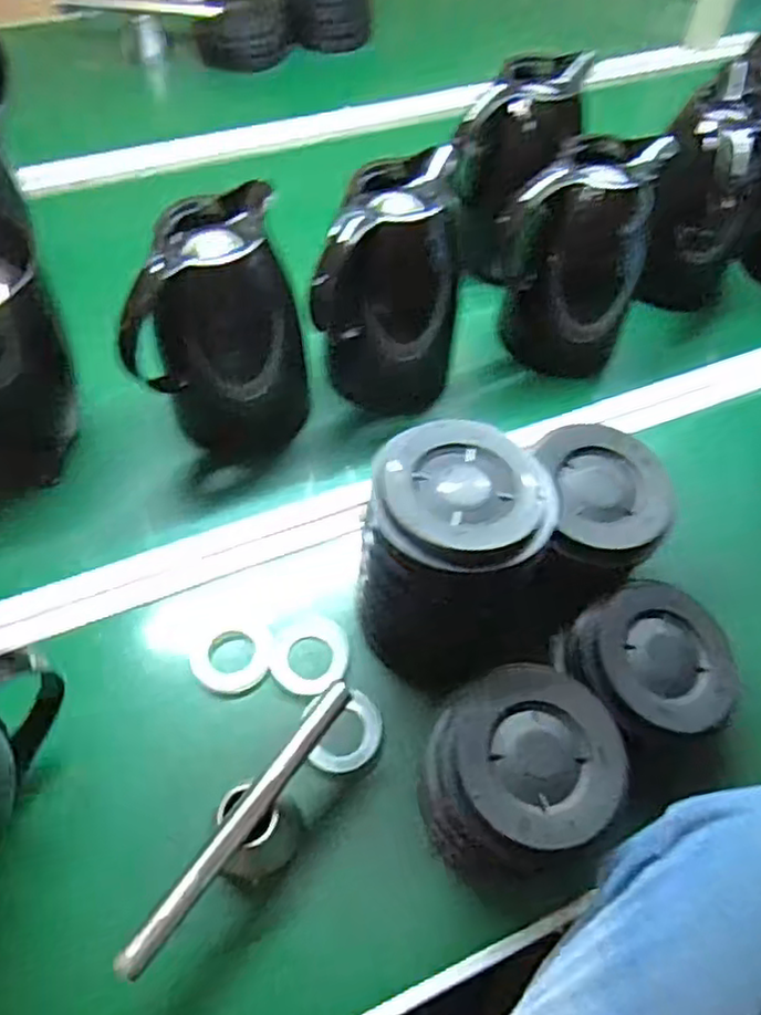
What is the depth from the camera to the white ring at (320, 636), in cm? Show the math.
Opposite edges: (313, 616), (313, 696)
Actual size across the line of sight ~ 6.2 cm
Size in the image = 696 - 616 = 80 px
Focal length ~ 760 px
Distance from the camera = focal length * actual size / size in the image = 760 * 6.2 / 80 = 58.9 cm
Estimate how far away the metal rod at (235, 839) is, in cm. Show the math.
Opposite edges: (346, 685), (122, 979)
Actual size across the line of sight ~ 22.9 cm
Size in the image = sqrt((346 - 122)**2 + (979 - 685)**2) = 370 px
Distance from the camera = focal length * actual size / size in the image = 760 * 22.9 / 370 = 47.0 cm
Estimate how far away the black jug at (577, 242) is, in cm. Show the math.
Opposite edges: (602, 135), (540, 375)
Actual size across the line of sight ~ 23.5 cm
Size in the image = sqrt((602 - 540)**2 + (375 - 135)**2) = 248 px
Distance from the camera = focal length * actual size / size in the image = 760 * 23.5 / 248 = 72.0 cm
